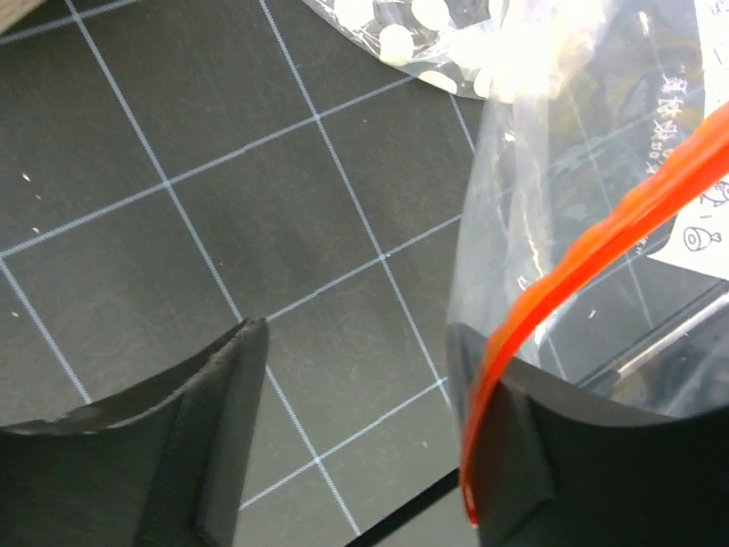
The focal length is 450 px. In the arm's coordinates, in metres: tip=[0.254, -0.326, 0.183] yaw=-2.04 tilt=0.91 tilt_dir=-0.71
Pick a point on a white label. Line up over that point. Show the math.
White label: at (697, 245)
Where the gripper would land: (288, 301)
Gap right in the picture ≈ 0.383 m
Gap up in the picture ≈ 0.044 m
Picture right, in the arm's axes = (cos(yaw), sin(yaw)) = (cos(-2.04), sin(-2.04)) = (-0.452, -0.892)
Picture up, in the arm's axes = (-sin(yaw), cos(yaw)) = (0.892, -0.452)
Move = gap right × picture right + gap up × picture up = 0.383 × (-0.452, -0.892) + 0.044 × (0.892, -0.452) = (-0.134, -0.362) m
New position = tip + move = (0.254, -0.326) + (-0.134, -0.362) = (0.120, -0.688) m
Length of the move = √((-0.134)² + (-0.362)²) = 0.386 m
Lined up already (within 0.02 m)? 0.386 ≥ 0.02, so no
